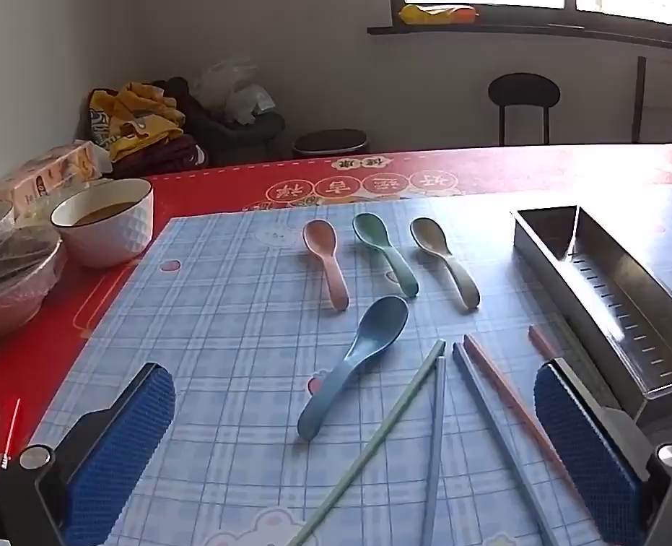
How far does the camera sit from the spot at pixel <317, 202>?
Answer:
24.3 inches
Which is nearer in depth, the spot at pixel <60, 107> or the spot at pixel <141, 282>?
Answer:
the spot at pixel <141, 282>
What's the spatial distance between the spot at pixel <240, 279> and the spot at pixel <259, 214>?
Answer:
6.3 inches
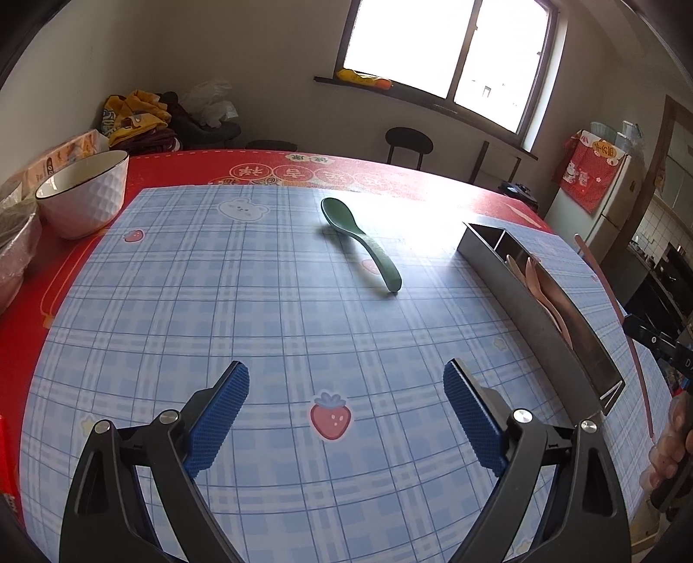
How far does the camera sit from the spot at pixel <231, 156>?
Answer:
17.5 inches
Which is nearer in depth, the spot at pixel <311, 446> or the spot at pixel <232, 145>?
Answer:
the spot at pixel <311, 446>
What's the spatial distance between the spot at pixel <158, 279> and the spot at pixel <531, 338>?
Answer:
14.2 inches
